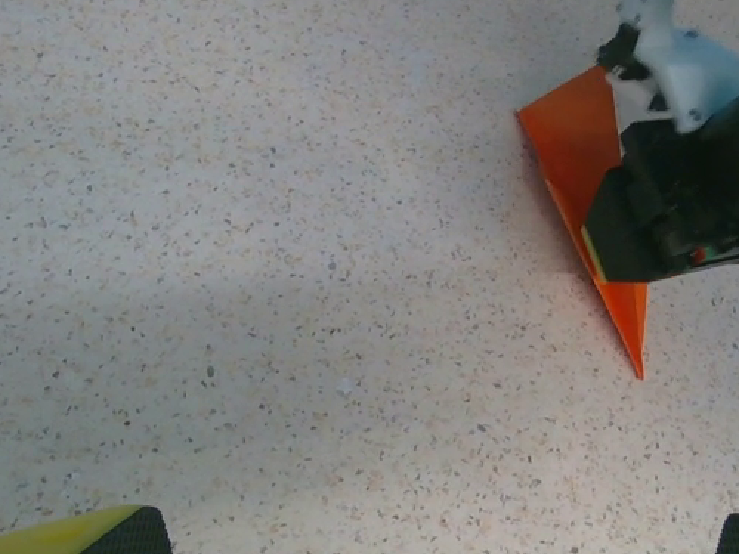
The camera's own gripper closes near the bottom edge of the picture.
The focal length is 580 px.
From the hand camera, give the orange paper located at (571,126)'s vertical offset from the gripper centerline. Answer: Up 19 mm
From the hand camera, give the white screwed bracket's vertical offset from the gripper centerline. Answer: Up 57 mm
how far ahead of the gripper tips is the orange paper along its axis Answer: 324 mm
Should the hand be moved left or right to match up with the white screwed bracket? Answer: Right
how far ahead along the gripper direction is the white screwed bracket Answer: 219 mm
Please say whether the orange paper lies to the right of the robot's hand. True or false? Answer: True
